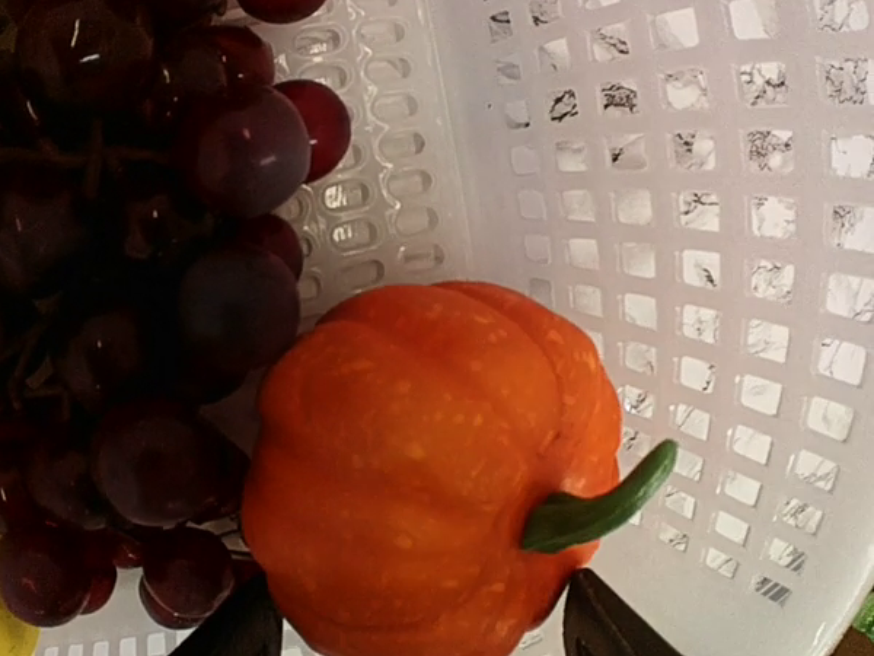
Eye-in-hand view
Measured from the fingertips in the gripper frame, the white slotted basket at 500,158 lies 2.1 cm right, 8.0 cm up and 6.9 cm forward.
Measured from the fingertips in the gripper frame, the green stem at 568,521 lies 2.3 cm right, 3.3 cm up and 1.0 cm back.
